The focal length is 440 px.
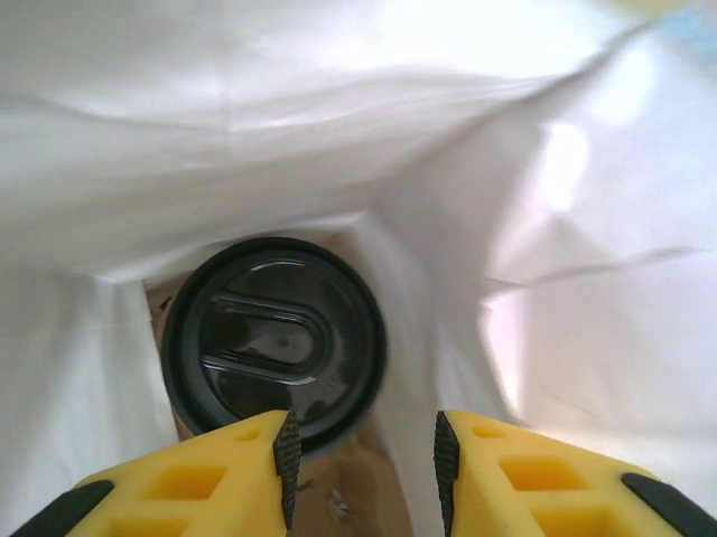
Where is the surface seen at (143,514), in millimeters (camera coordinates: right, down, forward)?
(-28, 33, 58)

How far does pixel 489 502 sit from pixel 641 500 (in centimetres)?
1.9

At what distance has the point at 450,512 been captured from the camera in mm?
83

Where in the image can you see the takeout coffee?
[275,341]

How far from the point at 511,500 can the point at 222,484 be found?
0.040 m

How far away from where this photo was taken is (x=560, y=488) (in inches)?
2.73

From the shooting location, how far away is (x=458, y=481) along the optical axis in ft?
0.249

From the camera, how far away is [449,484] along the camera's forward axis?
0.273 ft

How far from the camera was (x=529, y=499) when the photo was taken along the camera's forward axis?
0.058 meters

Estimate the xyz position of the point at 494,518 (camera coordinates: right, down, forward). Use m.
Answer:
(0.018, 0.033, 0.057)

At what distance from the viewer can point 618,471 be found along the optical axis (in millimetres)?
64

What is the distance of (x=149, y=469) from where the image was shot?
66mm

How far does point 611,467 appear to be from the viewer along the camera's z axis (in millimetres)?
65
